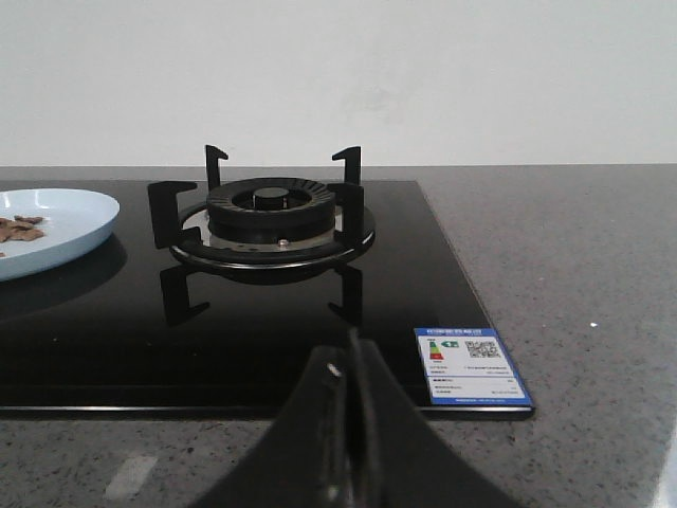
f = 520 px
Pick the nearer of the spot at [34, 445] and the spot at [179, 32].

The spot at [34, 445].

Give the depth of the plate at [65, 228] relative to the camera. Give it in millimetres. Roughly is fine.

465 mm.

Is the blue label at [471, 365] further away from the camera than the spot at [69, 185]?

Nope.

please estimate depth for the spot at [642, 347]
Give it in millimetres. Roughly is fine.

299 mm.

which of the spot at [673, 332] and the spot at [364, 84] does the camera see from farther away

The spot at [364, 84].

Work out how far the spot at [666, 472] is from the camera's viewpoint. Give it in millimetres. Roughly is fine.

211 mm.

How far apart are the plate at [65, 228] and the blue label at [471, 365] in real space, point to point? Give it in millimetres. Roughly is fine.

374 mm.

